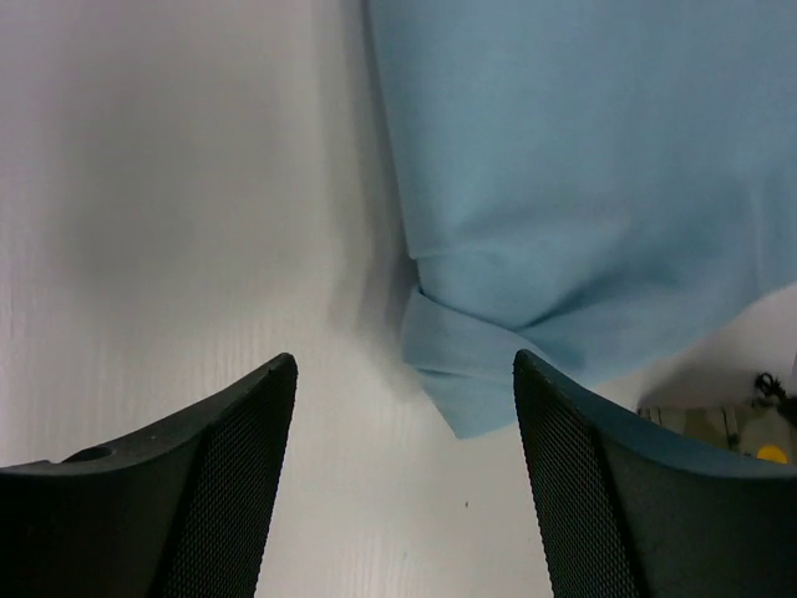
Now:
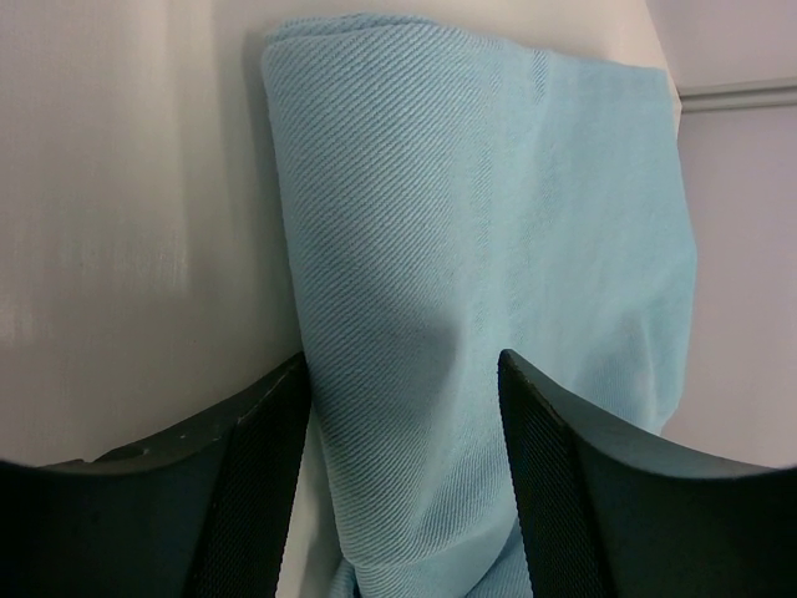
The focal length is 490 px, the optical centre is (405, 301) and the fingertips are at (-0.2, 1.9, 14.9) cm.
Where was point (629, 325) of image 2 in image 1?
[735, 192]
